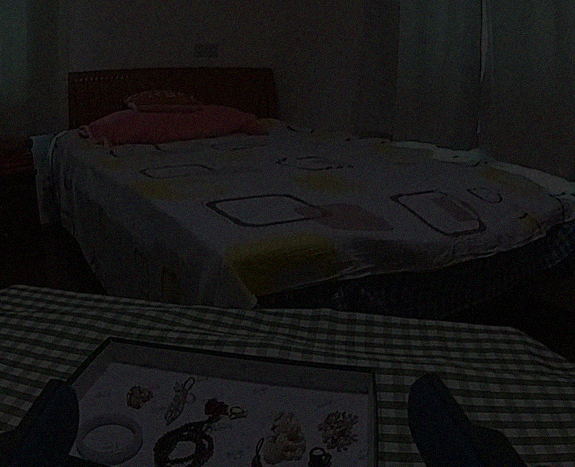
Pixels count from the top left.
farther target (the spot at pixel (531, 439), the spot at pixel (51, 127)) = The spot at pixel (51, 127)
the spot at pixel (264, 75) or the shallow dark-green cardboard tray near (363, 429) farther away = The spot at pixel (264, 75)
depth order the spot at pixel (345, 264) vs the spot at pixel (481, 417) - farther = The spot at pixel (345, 264)
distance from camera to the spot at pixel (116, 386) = 0.50 metres
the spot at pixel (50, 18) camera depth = 2.11 metres
